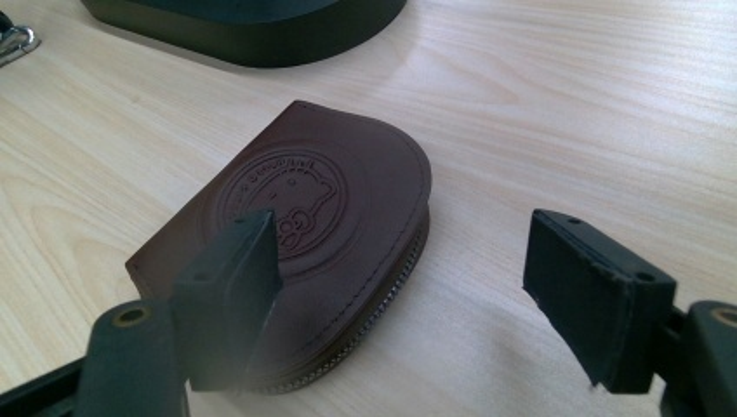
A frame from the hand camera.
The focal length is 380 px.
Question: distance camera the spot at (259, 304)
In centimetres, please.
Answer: About 8.4 cm from the camera.

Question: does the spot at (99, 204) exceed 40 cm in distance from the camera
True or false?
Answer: False.

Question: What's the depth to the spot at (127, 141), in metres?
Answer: Looks like 0.211 m.

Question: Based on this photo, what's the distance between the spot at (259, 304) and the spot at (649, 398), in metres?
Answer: That's roughly 0.096 m.

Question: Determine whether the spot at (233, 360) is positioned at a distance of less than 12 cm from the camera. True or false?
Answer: True.

